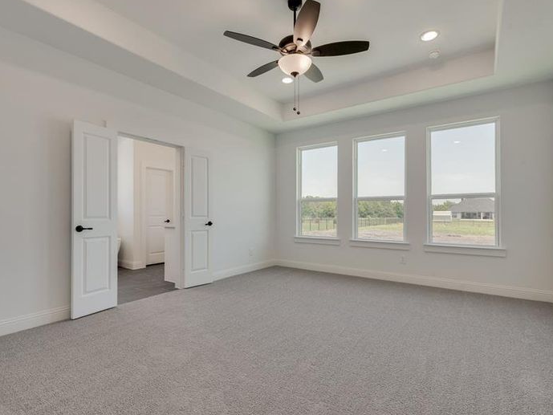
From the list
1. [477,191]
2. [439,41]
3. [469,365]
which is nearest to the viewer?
[469,365]

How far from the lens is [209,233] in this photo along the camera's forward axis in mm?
4689

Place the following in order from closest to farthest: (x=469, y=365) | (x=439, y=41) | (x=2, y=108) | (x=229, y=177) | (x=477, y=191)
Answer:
(x=469, y=365)
(x=2, y=108)
(x=439, y=41)
(x=477, y=191)
(x=229, y=177)

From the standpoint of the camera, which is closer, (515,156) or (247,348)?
(247,348)

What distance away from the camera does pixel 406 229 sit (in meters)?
4.65

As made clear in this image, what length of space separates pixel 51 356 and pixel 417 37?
459 cm

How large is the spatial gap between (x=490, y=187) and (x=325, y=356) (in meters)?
3.40

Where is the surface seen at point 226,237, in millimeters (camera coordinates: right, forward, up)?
(-843, 5115, -506)

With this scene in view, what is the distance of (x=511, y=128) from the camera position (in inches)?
152

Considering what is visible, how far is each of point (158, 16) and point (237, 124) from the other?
2.38 m

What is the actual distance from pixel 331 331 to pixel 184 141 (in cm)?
325

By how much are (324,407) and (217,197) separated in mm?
3732

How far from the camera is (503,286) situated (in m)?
3.89

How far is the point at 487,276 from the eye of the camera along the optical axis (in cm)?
400

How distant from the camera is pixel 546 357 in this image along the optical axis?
2246 millimetres

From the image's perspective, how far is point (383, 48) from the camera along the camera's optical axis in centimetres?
355

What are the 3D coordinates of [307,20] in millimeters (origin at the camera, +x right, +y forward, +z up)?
(250, 2391, 1489)

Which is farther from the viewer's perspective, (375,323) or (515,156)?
(515,156)

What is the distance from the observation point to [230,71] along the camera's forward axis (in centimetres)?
415

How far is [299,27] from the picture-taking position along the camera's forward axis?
246 cm

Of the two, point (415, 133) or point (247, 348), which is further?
point (415, 133)

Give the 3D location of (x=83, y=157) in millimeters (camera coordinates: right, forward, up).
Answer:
(-2037, 3221, 525)

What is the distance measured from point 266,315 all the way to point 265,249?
2.72 m
